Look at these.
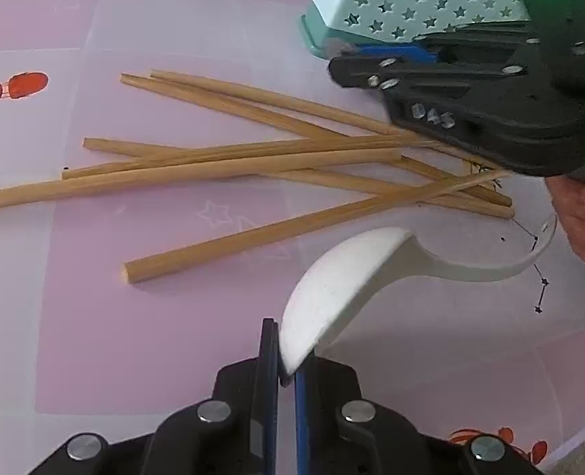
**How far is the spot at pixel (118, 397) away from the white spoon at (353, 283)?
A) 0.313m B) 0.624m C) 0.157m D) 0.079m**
D

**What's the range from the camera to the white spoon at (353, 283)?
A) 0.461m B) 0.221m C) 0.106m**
C

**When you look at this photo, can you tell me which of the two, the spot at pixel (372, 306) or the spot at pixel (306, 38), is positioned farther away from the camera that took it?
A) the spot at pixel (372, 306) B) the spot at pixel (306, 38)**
B

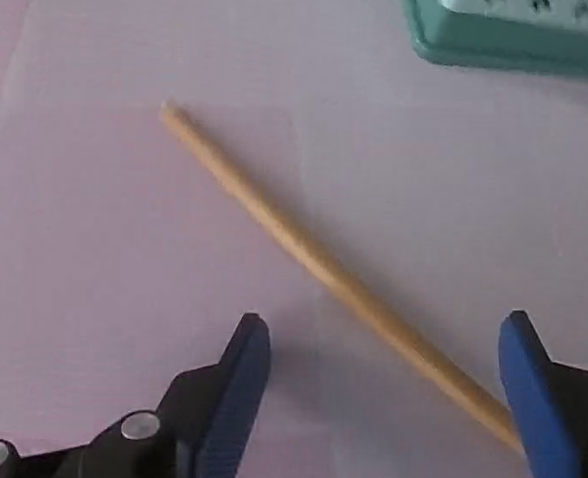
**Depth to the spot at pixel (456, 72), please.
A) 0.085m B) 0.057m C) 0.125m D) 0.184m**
D

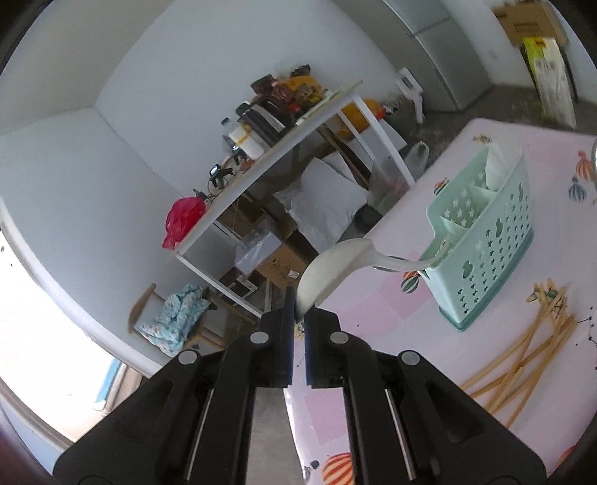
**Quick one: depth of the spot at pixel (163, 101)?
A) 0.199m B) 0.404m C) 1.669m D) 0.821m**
C

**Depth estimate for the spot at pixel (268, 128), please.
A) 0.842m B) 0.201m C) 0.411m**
A

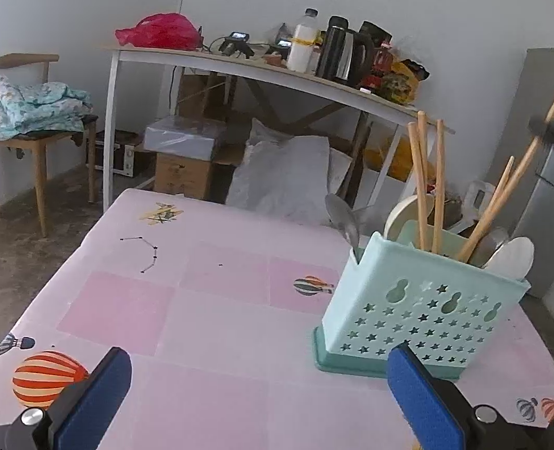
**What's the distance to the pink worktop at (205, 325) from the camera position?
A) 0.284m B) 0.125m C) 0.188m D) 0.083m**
A

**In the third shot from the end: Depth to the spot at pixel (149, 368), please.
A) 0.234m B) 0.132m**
B

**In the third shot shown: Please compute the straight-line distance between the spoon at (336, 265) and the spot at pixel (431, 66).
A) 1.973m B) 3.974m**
A

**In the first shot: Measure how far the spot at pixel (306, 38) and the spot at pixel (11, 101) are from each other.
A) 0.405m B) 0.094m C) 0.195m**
C

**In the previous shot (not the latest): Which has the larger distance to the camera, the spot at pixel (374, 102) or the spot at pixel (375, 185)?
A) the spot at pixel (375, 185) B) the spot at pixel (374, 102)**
B

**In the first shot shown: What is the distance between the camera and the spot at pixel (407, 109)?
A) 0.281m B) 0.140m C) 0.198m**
B

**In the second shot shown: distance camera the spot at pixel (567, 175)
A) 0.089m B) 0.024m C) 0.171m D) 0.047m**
C

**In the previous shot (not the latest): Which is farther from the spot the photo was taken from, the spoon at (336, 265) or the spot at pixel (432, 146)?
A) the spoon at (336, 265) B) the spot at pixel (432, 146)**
B

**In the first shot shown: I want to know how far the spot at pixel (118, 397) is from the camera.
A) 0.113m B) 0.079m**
A

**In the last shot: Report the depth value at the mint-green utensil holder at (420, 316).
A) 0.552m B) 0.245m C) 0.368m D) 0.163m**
B

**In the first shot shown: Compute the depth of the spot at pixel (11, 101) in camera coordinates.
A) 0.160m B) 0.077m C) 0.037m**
A

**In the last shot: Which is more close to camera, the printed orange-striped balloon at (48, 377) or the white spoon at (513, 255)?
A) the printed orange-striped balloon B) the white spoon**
A

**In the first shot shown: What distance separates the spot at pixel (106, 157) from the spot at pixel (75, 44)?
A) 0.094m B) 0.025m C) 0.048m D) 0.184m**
A

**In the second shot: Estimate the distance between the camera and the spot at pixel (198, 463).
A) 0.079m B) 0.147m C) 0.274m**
A

